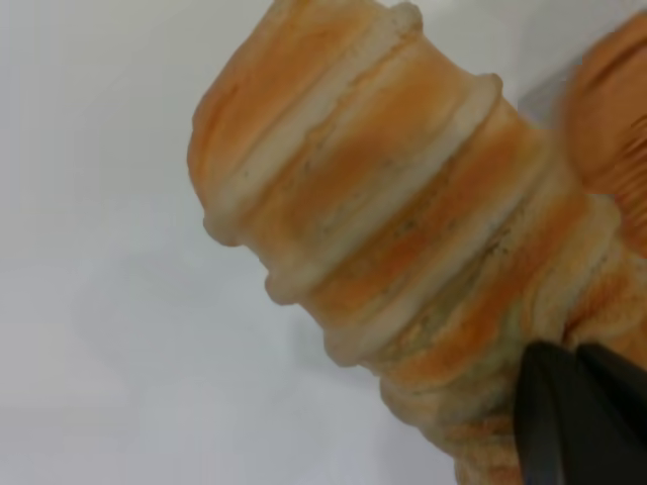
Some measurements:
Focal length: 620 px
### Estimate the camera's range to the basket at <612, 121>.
0.293m

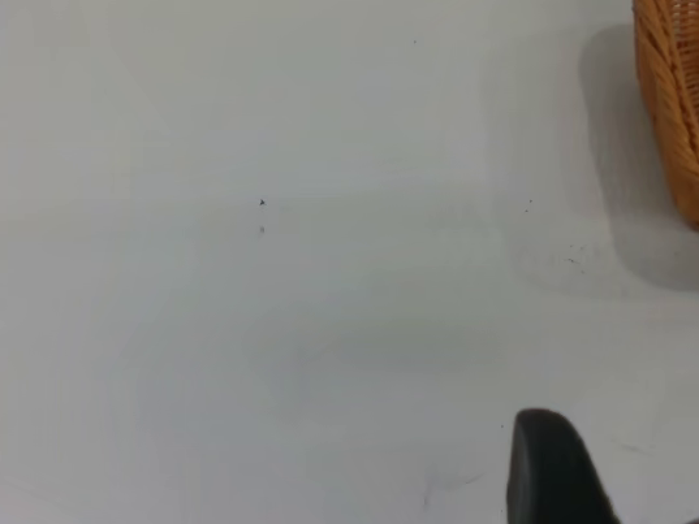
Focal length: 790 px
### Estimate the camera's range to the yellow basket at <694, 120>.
0.406m

